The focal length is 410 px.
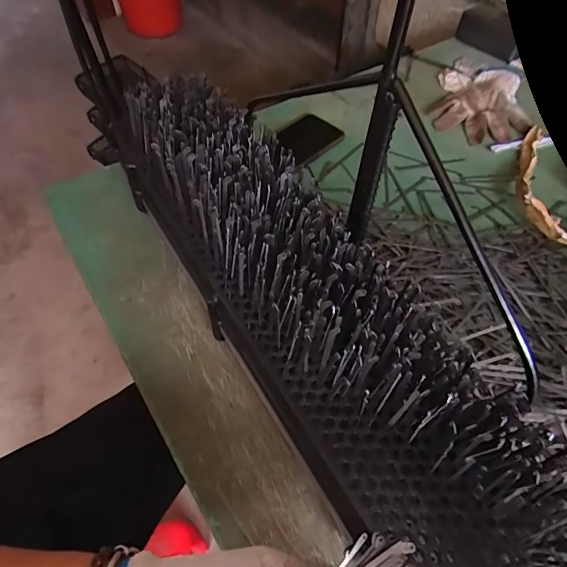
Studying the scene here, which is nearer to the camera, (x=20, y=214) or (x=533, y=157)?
(x=533, y=157)

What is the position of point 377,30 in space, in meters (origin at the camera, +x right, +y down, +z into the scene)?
(0.312, -0.845, 1.377)

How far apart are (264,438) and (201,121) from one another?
332mm

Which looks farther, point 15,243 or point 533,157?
point 15,243

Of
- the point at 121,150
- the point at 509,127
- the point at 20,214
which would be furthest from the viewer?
the point at 20,214

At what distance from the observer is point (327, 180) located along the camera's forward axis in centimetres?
57.8

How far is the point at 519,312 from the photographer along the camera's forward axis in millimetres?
451

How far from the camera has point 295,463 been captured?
1.201 ft

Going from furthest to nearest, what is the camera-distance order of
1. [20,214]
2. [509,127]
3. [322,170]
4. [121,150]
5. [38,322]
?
[20,214] > [38,322] > [509,127] > [322,170] > [121,150]

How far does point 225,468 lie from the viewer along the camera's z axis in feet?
1.168

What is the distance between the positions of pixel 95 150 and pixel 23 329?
0.538m

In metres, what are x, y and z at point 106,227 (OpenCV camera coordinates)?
(-0.220, -0.070, 0.512)

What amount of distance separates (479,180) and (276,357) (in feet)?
1.457

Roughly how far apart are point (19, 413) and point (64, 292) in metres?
0.331

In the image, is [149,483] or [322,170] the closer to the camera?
[149,483]

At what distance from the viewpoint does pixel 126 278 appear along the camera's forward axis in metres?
0.468

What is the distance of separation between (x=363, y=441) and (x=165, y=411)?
19.3 cm

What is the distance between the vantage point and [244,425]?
1.242 ft

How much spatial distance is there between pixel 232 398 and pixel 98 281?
209 mm

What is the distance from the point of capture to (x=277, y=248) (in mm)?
342

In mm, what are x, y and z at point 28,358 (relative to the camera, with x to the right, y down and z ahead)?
(-656, 192, 1062)

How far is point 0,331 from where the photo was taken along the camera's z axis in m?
1.138

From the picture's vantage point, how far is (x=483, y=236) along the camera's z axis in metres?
0.529
